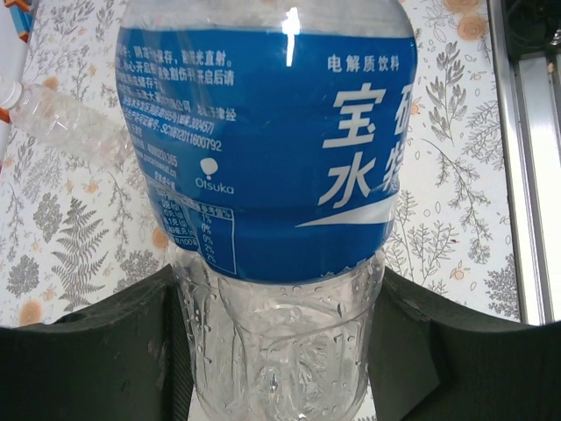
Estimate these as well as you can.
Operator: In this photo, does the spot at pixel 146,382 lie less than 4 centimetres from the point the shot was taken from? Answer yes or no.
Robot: no
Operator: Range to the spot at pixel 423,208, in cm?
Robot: 33.0 centimetres
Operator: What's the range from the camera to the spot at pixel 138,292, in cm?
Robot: 9.5 centimetres
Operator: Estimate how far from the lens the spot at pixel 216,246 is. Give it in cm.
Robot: 6.8 centimetres
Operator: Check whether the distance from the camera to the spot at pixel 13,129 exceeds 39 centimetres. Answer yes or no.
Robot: yes
